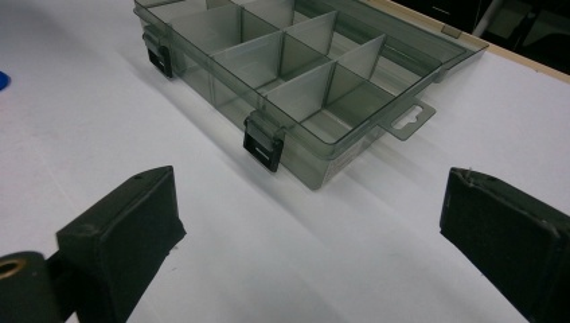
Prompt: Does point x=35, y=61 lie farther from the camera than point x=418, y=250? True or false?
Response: true

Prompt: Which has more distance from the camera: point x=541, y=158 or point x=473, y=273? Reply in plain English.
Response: Between point x=473, y=273 and point x=541, y=158, the object deeper in the scene is point x=541, y=158.

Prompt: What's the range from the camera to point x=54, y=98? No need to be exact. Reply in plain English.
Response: From the viewpoint of this photo, point x=54, y=98 is 20 cm away.

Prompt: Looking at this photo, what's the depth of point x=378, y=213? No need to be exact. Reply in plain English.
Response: Judging by eye, point x=378, y=213 is 17 cm from the camera.

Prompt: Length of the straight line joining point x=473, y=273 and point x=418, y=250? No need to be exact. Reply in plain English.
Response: Measured point to point, point x=473, y=273 and point x=418, y=250 are 3 cm apart.

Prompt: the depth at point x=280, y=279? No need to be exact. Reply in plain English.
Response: The z-distance from the camera to point x=280, y=279 is 14 cm.

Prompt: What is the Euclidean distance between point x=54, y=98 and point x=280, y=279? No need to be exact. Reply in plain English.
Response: The estimated distance from point x=280, y=279 to point x=54, y=98 is 19 cm.

